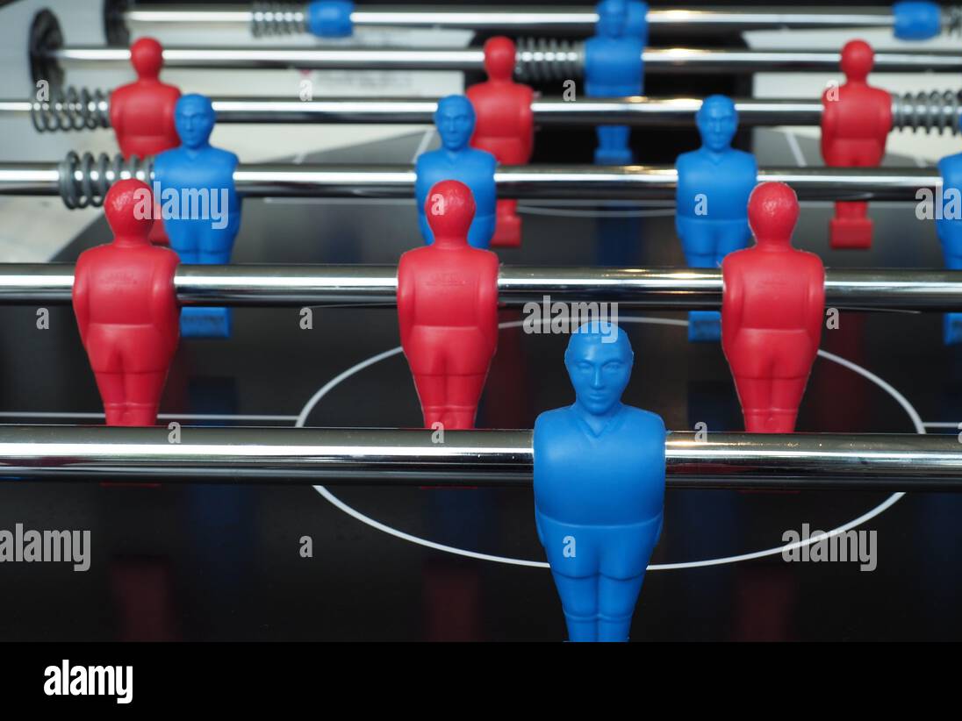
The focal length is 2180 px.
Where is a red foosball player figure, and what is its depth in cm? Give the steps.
Position in the image: (448, 310)
Opposite edges: (448, 181), (448, 429)
Size in the image = 429 - 181 = 248 px
Physical size ~ 9.9 cm
Depth = focal length * physical size / size in the image = 2180 * 9.9 / 248 = 87.0 cm
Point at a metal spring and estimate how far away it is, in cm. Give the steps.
Position in the image: (97, 177)
Opposite edges: (60, 186), (151, 162)
Size in the image = sqrt((151 - 60)**2 + (186 - 162)**2) = 94 px
Physical size ~ 4.4 cm
Depth = focal length * physical size / size in the image = 2180 * 4.4 / 94 = 102.0 cm
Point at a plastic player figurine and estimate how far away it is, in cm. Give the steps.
Position in the image: (599, 488)
Opposite edges: (597, 321), (599, 640)
Size in the image = sqrt((599 - 597)**2 + (640 - 321)**2) = 319 px
Physical size ~ 10.2 cm
Depth = focal length * physical size / size in the image = 2180 * 10.2 / 319 = 69.7 cm
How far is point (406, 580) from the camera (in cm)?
82.7
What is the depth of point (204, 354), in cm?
103.6
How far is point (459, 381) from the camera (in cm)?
87.9
